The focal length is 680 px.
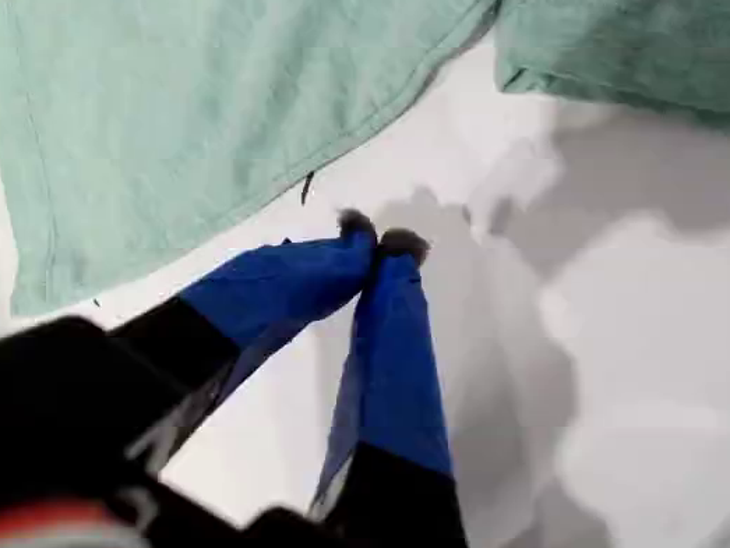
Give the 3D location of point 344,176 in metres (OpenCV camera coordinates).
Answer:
(-0.007, -0.031, 0.215)

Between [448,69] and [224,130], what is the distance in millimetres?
78

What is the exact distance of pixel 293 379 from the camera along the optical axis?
227mm

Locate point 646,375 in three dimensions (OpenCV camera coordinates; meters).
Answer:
(0.075, 0.027, 0.183)

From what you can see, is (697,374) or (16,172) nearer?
(697,374)

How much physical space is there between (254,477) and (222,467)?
1.3 centimetres

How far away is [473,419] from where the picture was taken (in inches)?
8.04

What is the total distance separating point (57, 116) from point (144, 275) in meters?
0.07

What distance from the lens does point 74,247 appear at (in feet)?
0.85

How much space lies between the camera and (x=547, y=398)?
0.639ft

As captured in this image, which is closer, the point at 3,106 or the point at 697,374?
the point at 697,374

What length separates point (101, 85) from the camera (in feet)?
0.82

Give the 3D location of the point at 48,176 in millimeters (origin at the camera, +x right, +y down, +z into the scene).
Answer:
(-120, -37, 262)

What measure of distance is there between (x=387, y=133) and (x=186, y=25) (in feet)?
0.26

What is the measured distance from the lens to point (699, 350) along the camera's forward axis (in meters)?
0.18

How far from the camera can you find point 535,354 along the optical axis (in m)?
0.20

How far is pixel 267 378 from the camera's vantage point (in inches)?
9.11

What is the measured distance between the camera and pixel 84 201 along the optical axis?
25.5 centimetres

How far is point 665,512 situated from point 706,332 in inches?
1.96

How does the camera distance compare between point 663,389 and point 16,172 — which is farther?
point 16,172

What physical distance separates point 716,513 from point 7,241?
26.0cm
